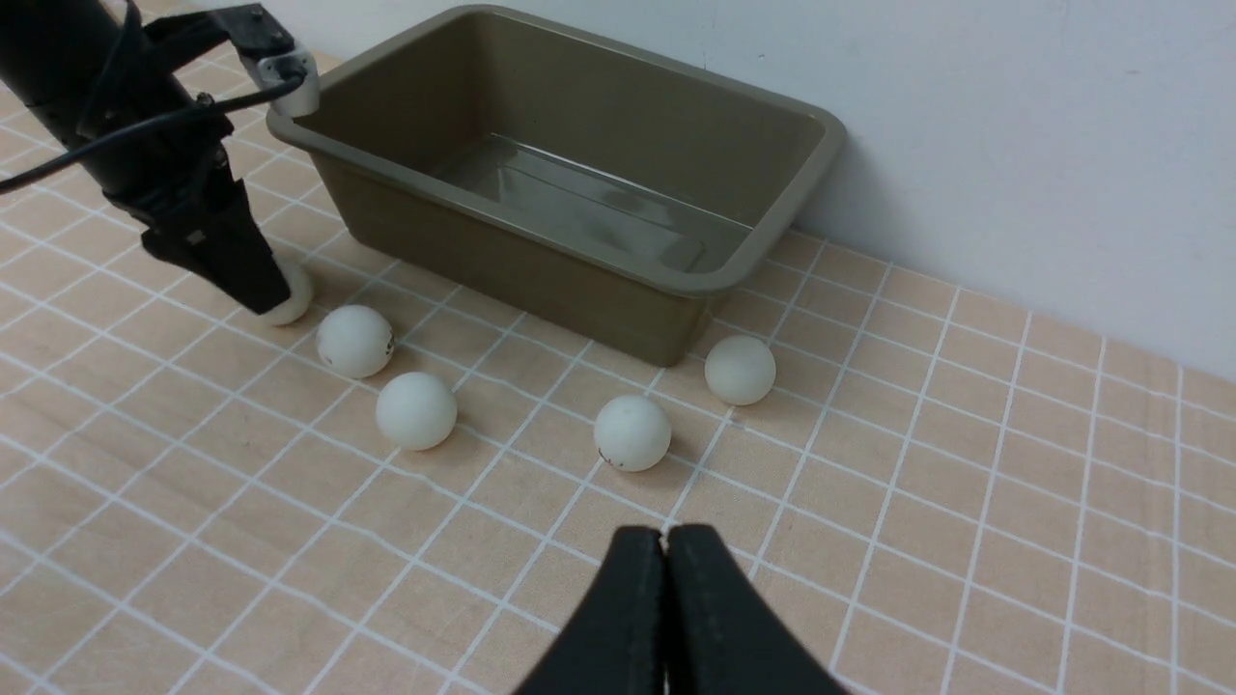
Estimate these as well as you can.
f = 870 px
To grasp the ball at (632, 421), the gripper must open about 0.039 metres.
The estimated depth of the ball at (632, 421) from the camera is 0.437 metres.
